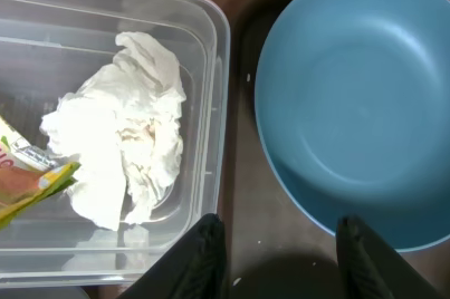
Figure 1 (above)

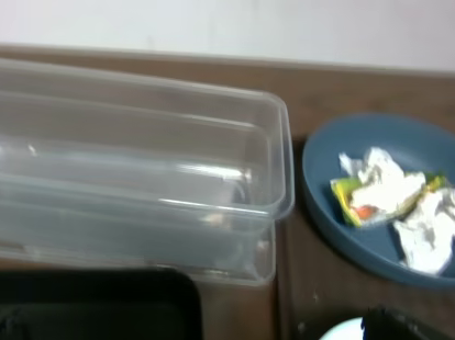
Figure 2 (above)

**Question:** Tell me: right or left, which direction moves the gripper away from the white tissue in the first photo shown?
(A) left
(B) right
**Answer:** B

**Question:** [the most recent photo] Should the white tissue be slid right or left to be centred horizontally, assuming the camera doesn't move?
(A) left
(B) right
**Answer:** A

